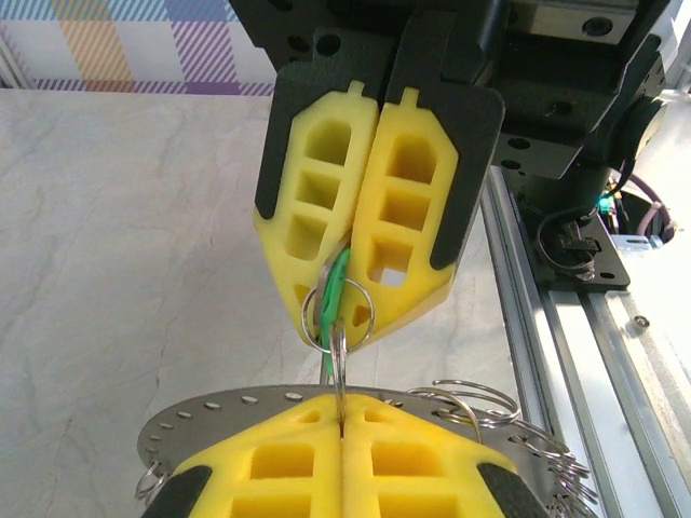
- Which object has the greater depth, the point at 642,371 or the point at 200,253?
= point at 200,253
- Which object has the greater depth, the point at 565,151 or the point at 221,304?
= point at 221,304
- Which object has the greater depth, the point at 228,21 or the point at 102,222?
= point at 228,21
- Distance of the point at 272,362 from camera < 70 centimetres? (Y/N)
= Y
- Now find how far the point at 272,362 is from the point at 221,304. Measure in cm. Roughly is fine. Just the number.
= 7
